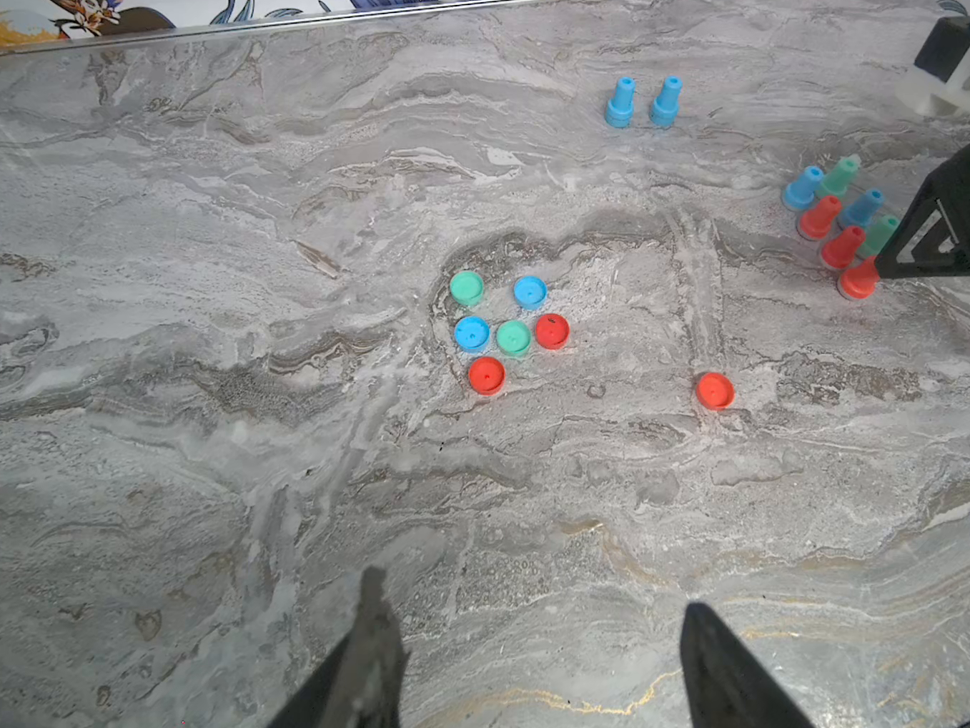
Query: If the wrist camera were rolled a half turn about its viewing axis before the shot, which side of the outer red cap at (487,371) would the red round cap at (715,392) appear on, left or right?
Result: Left
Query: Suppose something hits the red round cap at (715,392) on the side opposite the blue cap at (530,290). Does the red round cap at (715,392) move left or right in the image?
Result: Left
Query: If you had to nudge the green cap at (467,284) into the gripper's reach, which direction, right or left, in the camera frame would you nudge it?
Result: Right
